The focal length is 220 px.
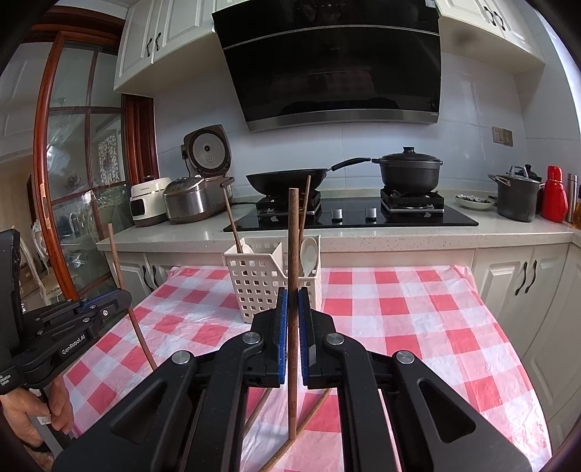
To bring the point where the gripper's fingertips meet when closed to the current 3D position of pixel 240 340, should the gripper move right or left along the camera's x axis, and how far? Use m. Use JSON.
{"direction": "left", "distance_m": 0.020}

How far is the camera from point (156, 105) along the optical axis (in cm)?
112.2

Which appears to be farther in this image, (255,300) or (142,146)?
(142,146)

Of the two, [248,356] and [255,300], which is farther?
[255,300]

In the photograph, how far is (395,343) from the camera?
31.1 cm

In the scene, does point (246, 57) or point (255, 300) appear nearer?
point (255, 300)

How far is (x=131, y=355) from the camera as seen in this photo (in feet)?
1.01

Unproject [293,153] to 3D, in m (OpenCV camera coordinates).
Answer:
(0.008, -0.437, 1.080)

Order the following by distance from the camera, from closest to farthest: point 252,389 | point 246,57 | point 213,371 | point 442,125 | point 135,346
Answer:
point 213,371 < point 252,389 < point 135,346 < point 246,57 < point 442,125

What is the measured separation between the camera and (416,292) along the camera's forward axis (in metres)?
0.43

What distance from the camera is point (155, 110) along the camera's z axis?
3.730 ft

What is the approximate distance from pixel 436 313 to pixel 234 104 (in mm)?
1270

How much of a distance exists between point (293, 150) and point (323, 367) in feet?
3.69

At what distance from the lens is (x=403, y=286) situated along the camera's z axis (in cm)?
46.1

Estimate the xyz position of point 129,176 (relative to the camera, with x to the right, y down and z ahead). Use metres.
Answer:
(-1.063, -0.416, 1.145)

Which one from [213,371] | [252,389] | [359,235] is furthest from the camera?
[359,235]

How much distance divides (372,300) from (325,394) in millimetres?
238

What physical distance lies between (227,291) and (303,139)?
33.00 inches

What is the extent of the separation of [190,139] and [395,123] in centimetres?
105.9

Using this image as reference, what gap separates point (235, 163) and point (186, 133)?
1.357ft

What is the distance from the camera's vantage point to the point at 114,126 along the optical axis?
0.99 metres

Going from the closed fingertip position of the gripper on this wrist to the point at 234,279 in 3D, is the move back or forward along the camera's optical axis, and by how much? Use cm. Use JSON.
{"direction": "forward", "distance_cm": 24.5}

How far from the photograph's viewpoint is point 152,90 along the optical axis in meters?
1.00

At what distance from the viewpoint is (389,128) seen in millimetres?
931

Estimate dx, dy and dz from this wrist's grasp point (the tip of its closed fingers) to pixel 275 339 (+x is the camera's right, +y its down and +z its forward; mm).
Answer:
(-7, -1, -54)

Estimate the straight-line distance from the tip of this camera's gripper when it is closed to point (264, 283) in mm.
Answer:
243

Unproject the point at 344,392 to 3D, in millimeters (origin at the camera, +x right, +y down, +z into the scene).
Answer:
(15, 43, 51)
